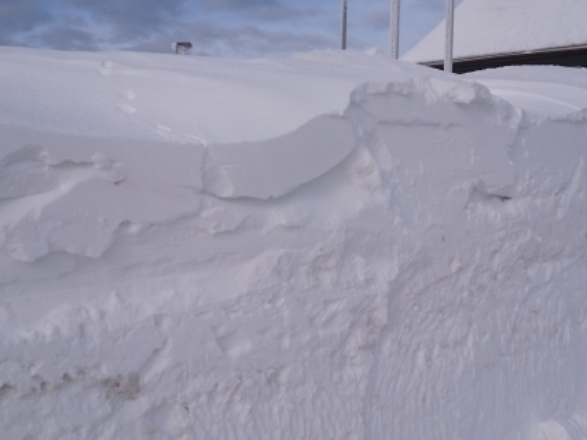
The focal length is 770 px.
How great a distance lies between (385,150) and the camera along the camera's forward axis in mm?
3553

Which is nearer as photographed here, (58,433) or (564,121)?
(58,433)

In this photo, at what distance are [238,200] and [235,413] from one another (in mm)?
786

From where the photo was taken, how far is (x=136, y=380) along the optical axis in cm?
254

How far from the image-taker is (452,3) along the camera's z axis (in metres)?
10.5

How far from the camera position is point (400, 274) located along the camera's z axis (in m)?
3.50

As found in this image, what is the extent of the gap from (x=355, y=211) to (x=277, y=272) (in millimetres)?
526

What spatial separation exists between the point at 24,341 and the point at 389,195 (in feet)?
5.89

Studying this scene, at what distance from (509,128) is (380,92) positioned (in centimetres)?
116

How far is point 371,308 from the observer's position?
333 cm

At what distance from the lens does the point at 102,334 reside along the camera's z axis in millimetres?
2435

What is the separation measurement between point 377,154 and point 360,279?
0.60 m

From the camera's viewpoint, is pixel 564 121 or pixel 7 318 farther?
pixel 564 121

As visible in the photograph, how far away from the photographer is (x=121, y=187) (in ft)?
8.41

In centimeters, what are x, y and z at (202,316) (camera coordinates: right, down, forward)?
(-32, 34, 274)

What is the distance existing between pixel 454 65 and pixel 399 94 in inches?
586

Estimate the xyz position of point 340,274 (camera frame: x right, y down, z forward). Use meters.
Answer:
(0.20, 0.23, 3.23)

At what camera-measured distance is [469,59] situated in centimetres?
1747

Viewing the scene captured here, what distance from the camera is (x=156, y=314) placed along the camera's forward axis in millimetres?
2598

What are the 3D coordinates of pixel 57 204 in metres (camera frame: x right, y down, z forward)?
(-0.74, -0.05, 2.40)
